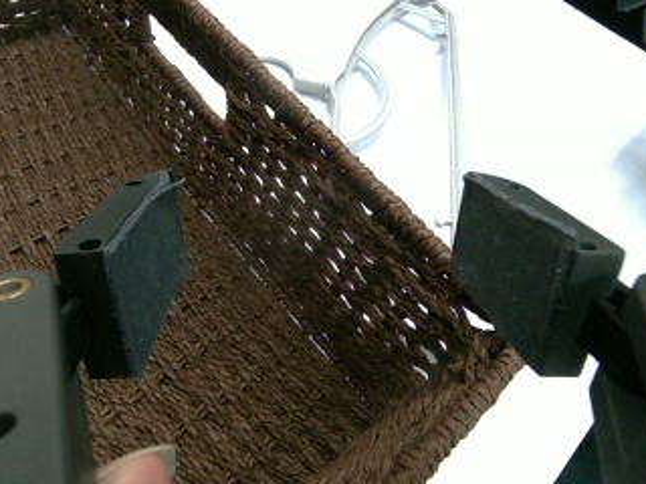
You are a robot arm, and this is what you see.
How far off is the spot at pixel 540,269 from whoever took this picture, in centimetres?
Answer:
8.6 cm
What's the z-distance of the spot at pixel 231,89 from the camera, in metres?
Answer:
0.186 m
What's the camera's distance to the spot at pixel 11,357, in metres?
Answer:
0.058 m
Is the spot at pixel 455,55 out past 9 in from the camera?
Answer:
yep
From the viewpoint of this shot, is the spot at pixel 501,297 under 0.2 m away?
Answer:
yep
